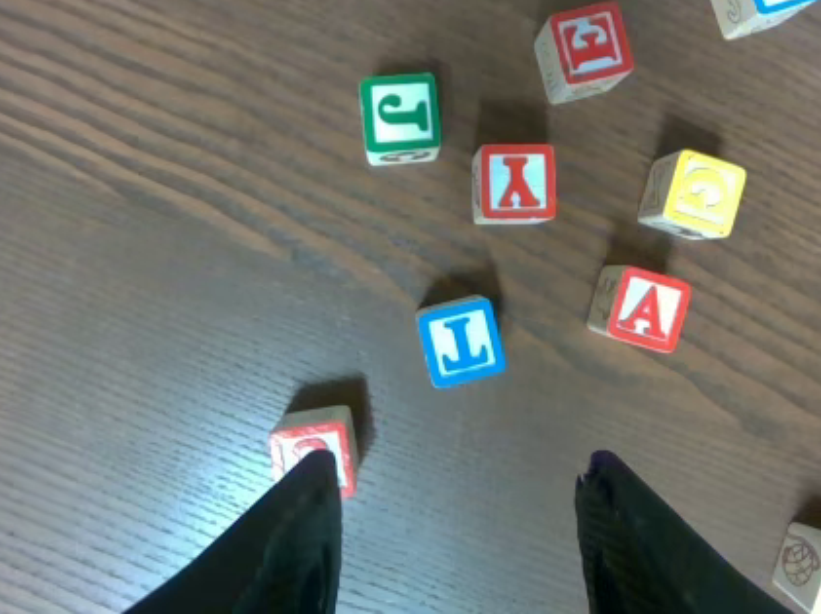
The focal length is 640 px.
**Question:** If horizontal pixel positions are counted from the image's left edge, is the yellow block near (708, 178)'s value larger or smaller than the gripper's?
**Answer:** Larger.

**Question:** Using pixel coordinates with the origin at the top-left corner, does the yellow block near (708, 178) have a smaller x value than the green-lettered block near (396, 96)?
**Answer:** No.

